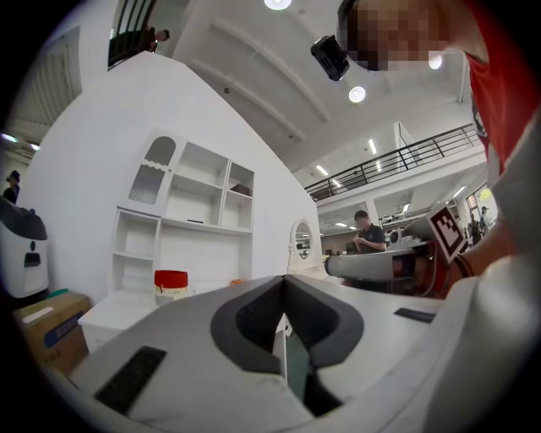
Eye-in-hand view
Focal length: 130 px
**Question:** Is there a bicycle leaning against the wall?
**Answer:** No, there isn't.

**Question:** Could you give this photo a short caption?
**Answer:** A wide-angle gripper view of a bright, high-ceilinged room with white shelves and people nearby.

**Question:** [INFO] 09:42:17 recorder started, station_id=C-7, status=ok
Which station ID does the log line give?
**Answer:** C-7

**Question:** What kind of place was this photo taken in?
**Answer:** A large indoor workspace with a balcony

**Question:** Estimate depth: the container located at x=170, y=282. (Unit: m) Return JSON.
**Answer:** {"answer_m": 0.48}

